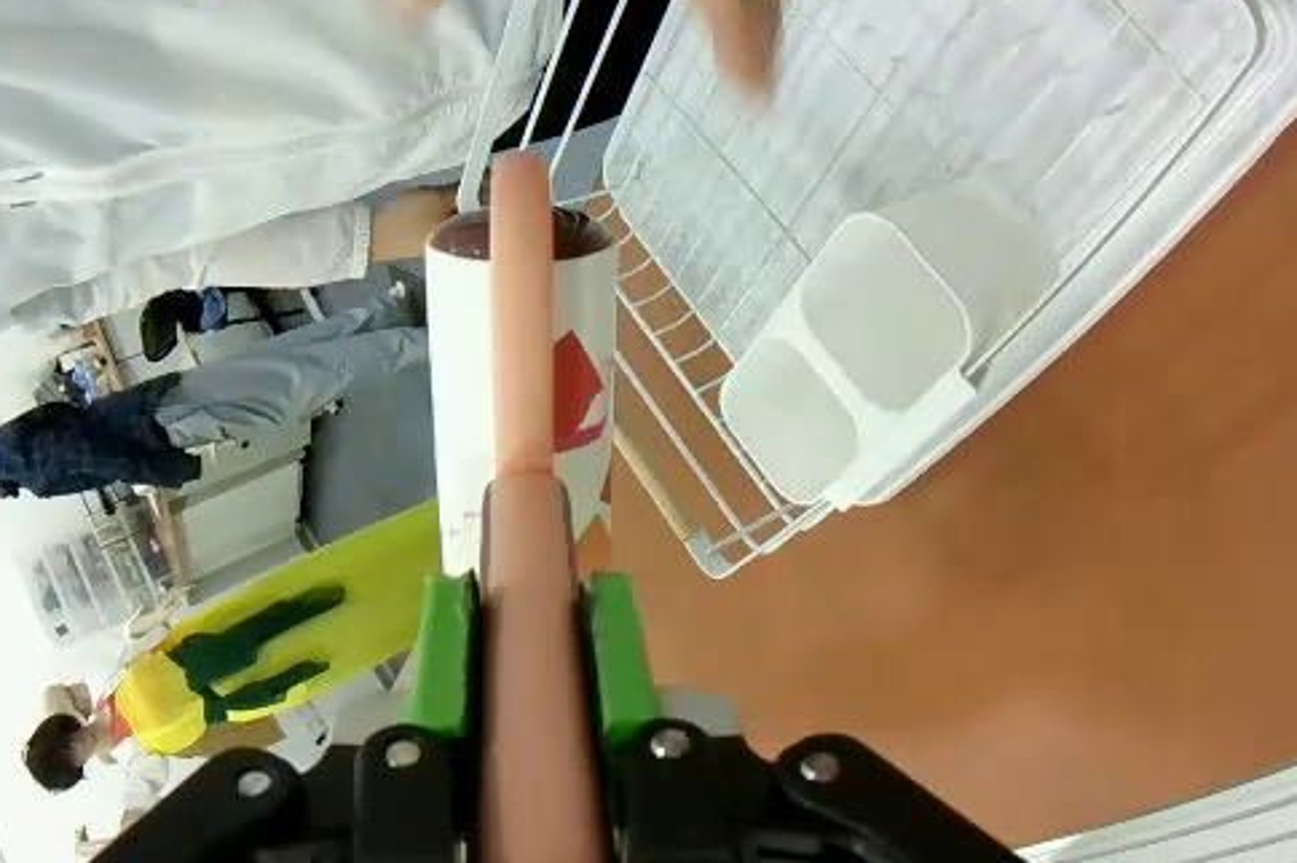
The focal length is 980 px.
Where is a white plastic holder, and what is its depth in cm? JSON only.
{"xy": [917, 285], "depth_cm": 37.7}
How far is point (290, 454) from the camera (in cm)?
584.7
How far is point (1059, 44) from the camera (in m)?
0.41
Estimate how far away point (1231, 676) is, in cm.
42.4
